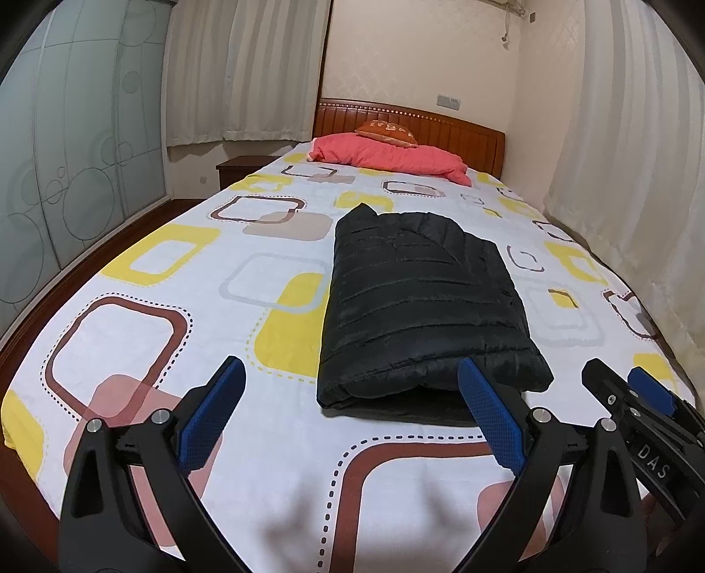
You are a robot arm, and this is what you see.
Range to the black quilted puffer jacket at (423,304)?
=> roughly 11.0 in
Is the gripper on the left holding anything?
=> No, its jaws are open and empty.
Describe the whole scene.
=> A large bed with a wooden headboard is covered by a white sheet patterned with yellow, brown and pink rounded squares. A folded black quilted garment lies in the middle, with a red pillow or bundle and a small orange cushion near the headboard. Pale curtains hang on both sides, a frosted panel with circle designs is on the left, and black gripper parts with blue pads show in the foreground.
What depth would a depth sensor at the camera report for pixel (455,71)?
=> roughly 55.5 in
Guess how far pixel (365,195) is from the lens.
=> roughly 35.7 in
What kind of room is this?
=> A bedroom.
